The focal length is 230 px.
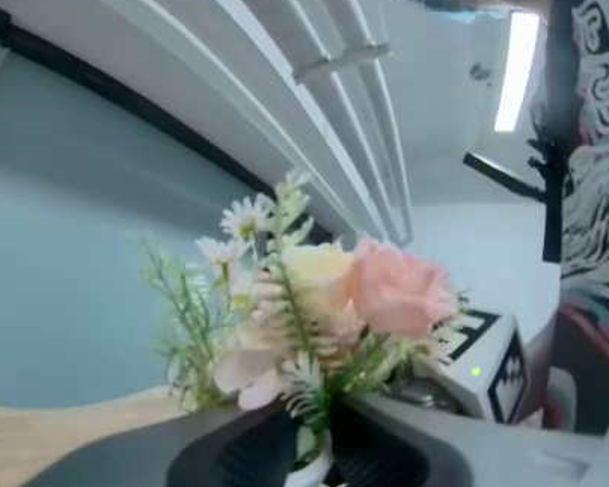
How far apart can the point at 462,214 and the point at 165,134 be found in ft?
9.608

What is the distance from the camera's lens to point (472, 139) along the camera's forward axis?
2.070 metres

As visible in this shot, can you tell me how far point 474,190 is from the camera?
244.7 centimetres

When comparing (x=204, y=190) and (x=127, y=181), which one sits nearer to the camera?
(x=127, y=181)

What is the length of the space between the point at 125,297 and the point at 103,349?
210mm

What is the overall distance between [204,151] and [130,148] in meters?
0.356

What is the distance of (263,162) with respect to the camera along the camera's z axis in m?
1.232

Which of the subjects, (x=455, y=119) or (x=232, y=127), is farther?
(x=455, y=119)

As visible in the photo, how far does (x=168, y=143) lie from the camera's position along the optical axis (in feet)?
3.056

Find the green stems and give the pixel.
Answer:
(311, 424)

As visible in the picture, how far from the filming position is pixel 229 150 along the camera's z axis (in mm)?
1125

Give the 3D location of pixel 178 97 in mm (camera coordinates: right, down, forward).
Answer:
(-481, -587, 780)

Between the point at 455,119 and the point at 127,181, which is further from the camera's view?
the point at 455,119

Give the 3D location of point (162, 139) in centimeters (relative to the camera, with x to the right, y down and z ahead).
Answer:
(-62.0, -47.9, 90.4)

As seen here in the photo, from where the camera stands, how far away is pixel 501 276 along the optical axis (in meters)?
1.963

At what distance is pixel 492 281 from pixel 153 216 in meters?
2.900

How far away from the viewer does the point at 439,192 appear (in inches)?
107.50

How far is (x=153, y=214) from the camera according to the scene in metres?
0.868
